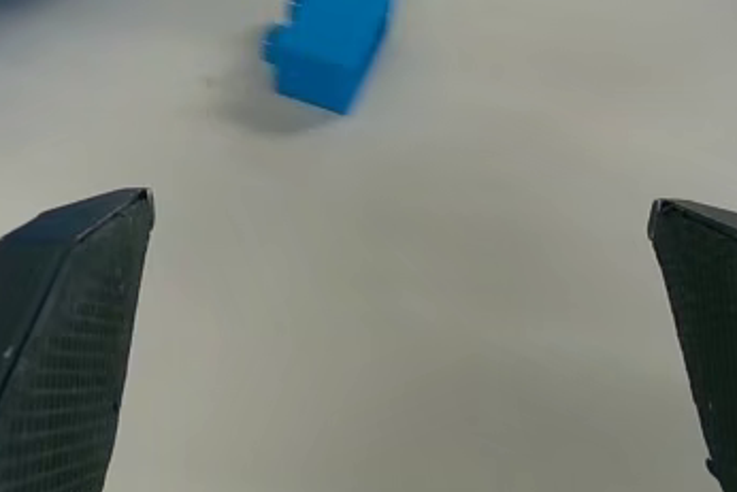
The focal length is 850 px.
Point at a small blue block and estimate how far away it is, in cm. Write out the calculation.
Pixel: (322, 50)
Edges: (283, 22), (376, 53)
Span in pixels = √((376 − 283)² + (53 − 22)²) = 98 px
Actual span ≈ 2.2 cm
Depth = focal length × actual span / span in pixels = 850 × 2.2 / 98 = 19.1 cm
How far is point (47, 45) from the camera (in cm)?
19.6
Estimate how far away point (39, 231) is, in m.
0.079
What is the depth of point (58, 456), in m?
0.070
